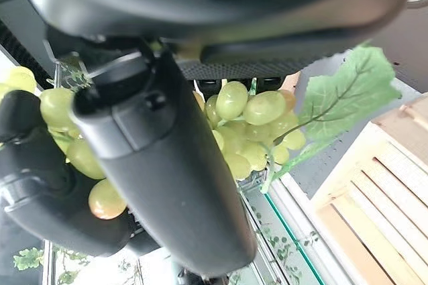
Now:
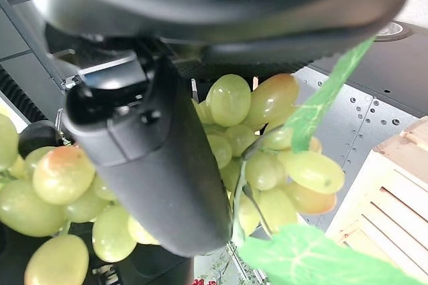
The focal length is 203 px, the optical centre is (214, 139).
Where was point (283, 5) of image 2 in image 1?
on the gripper
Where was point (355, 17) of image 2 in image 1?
on the gripper
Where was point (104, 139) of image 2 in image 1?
moved
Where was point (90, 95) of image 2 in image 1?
on the gripper
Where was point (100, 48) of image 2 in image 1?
on the gripper
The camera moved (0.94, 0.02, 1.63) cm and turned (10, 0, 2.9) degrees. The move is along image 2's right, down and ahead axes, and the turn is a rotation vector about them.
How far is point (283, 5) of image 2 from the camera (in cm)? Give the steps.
Same point in image 1: it moves with the camera, so can't triangulate
Depth ≈ 4.4 cm
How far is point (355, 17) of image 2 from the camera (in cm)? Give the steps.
Same point in image 1: it moves with the camera, so can't triangulate
Depth ≈ 4.8 cm
